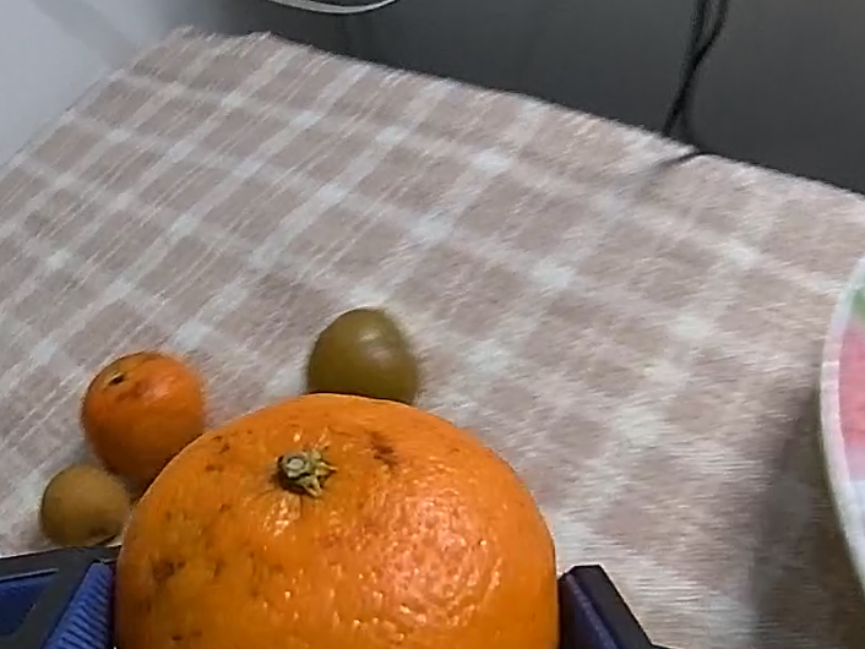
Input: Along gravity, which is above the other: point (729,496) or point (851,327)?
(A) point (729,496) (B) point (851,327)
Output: B
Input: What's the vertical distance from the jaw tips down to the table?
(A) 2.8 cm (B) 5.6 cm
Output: B
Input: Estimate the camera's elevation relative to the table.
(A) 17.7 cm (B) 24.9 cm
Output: A
